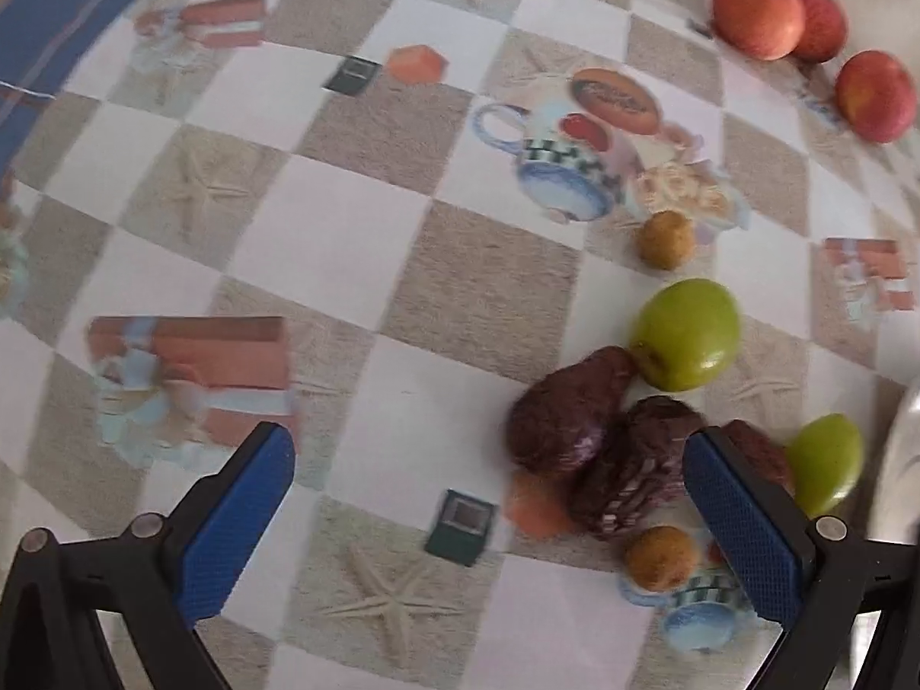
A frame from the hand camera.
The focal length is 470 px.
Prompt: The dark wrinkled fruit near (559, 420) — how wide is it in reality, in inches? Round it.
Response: Probably around 1 inch.

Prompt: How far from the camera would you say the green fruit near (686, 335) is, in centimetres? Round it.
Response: Around 15 centimetres.

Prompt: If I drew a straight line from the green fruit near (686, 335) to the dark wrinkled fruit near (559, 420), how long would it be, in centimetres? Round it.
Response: Approximately 5 centimetres.

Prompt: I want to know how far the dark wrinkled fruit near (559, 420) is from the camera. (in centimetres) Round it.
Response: It's 13 centimetres away.

